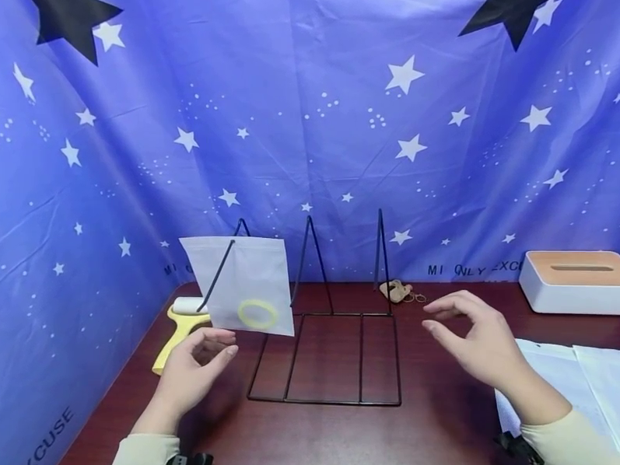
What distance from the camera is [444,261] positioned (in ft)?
2.606

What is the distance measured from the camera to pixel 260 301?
640 millimetres

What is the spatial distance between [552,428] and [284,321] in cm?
42.4

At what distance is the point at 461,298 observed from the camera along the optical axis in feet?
1.531

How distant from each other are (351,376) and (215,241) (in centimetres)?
34.8

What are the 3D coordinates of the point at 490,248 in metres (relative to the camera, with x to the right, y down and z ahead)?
(0.378, 0.038, 0.735)

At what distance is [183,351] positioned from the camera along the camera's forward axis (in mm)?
532

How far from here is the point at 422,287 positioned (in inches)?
37.52

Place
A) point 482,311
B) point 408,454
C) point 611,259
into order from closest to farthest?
point 482,311
point 408,454
point 611,259

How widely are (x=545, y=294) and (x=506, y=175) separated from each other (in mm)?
261

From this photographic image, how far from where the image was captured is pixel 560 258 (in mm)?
705

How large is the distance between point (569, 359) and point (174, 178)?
80.2cm

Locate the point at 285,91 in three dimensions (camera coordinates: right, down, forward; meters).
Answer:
(-0.037, -0.235, 0.558)

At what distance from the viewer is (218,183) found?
70.5 cm

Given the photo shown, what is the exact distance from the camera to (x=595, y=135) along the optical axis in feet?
1.902

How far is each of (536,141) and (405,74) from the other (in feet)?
0.924

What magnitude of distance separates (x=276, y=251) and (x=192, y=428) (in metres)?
0.337

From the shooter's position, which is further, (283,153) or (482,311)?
(283,153)

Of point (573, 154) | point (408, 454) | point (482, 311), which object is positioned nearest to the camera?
point (482, 311)

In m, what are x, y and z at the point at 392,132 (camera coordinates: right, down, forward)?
(0.130, -0.175, 0.571)

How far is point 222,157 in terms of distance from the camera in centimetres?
66.2

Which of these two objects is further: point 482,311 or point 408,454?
point 408,454
